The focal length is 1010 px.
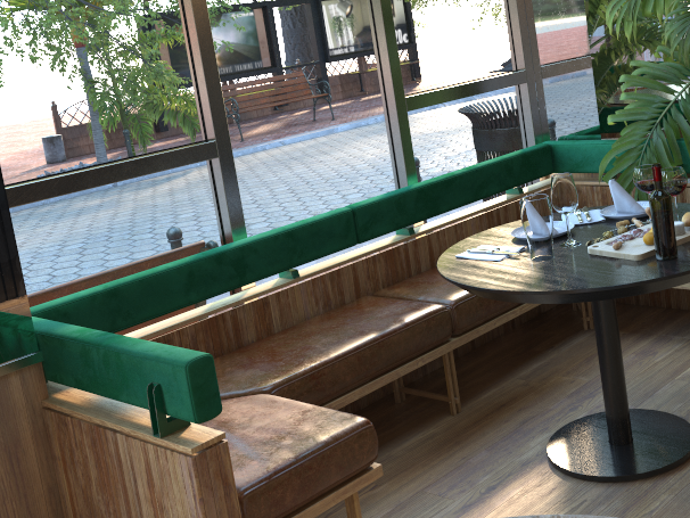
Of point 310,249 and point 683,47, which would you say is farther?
point 683,47

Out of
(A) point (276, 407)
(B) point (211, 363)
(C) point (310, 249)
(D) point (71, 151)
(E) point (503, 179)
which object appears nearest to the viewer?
(B) point (211, 363)

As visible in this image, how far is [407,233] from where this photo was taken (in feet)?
14.9

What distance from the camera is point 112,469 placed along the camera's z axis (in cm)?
297

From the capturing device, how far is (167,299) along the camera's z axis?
12.3 ft

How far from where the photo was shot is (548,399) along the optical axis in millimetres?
4100

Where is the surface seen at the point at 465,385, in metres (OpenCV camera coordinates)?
(0.52, 0.54, 4.42)

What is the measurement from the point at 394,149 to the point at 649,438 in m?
1.82

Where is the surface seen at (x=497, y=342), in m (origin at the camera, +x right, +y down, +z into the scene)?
(0.73, 0.40, 4.87)

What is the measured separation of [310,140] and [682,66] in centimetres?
183

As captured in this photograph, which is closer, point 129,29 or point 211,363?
point 211,363

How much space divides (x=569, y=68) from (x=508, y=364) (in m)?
1.58

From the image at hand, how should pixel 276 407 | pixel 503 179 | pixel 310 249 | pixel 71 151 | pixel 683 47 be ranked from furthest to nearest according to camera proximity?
1. pixel 503 179
2. pixel 683 47
3. pixel 310 249
4. pixel 71 151
5. pixel 276 407

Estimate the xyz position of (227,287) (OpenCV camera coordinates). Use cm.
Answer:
(-43, 10, 389)

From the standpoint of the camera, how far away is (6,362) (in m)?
3.14

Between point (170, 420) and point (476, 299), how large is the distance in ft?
5.44

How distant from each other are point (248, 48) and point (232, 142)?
39cm

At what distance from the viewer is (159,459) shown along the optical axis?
108 inches

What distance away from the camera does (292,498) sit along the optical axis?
9.35 feet

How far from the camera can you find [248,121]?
4144 millimetres

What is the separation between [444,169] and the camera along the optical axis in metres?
4.90

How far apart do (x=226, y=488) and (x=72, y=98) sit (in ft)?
5.33
